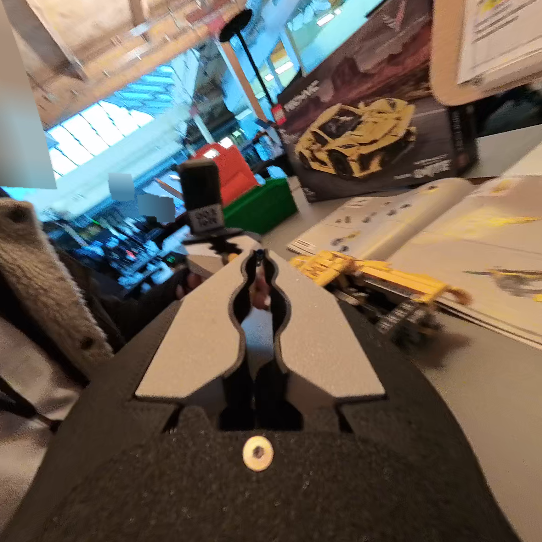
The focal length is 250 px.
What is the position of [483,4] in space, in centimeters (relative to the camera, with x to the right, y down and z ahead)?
(22.3, -27.9, 28.4)

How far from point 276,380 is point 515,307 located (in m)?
0.215

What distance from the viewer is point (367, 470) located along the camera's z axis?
46 mm

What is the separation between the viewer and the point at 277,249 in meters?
0.584

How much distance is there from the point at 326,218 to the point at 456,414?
454 millimetres

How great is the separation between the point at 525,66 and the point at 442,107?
0.457 feet

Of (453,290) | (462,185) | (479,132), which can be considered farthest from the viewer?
(479,132)

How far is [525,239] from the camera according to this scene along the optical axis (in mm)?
250

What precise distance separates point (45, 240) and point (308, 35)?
6.461 m

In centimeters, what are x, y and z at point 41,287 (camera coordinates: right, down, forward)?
(-22.8, 1.7, 24.3)

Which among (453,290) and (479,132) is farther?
(479,132)

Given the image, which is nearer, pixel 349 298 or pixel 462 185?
pixel 349 298

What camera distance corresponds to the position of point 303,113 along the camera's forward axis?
0.575 meters

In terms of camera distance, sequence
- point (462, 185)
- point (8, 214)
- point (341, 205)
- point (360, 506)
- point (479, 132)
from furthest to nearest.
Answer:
point (479, 132) > point (341, 205) > point (462, 185) > point (8, 214) > point (360, 506)

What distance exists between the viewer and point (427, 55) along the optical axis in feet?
1.185

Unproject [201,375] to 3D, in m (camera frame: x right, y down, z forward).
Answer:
(-0.019, 0.028, 0.067)

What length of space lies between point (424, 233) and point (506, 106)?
8.486ft

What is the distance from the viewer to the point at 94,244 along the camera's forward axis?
4.633 metres

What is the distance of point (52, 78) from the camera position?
12.829 ft

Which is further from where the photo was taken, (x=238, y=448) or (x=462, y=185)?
(x=462, y=185)

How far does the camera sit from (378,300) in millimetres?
265

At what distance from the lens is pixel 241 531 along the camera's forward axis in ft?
0.127

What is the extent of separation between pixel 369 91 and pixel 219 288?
1.634ft
